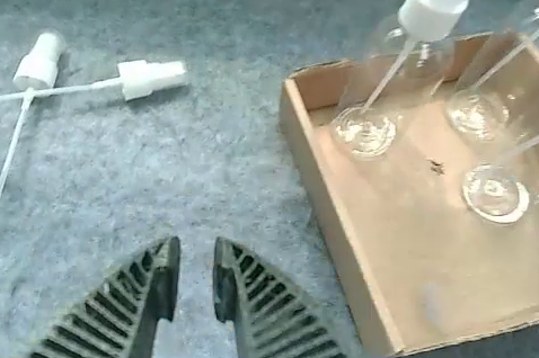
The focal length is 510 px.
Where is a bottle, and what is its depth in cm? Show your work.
Pixel: (401, 68)
Opposite edges: (383, 20), (447, 67)
Apparent size = sqrt((447 - 383)^2 + (67 - 20)^2) = 79 px
Physical size ≈ 3.7 cm
Depth = focal length * physical size / apparent size = 510 * 3.7 / 79 = 23.9 cm
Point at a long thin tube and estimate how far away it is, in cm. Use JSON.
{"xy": [27, 92], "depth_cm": 31.1}
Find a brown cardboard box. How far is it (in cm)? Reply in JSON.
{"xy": [433, 276], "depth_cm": 27.7}
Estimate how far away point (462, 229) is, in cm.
29.0
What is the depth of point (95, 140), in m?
0.312
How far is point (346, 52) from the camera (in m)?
0.348
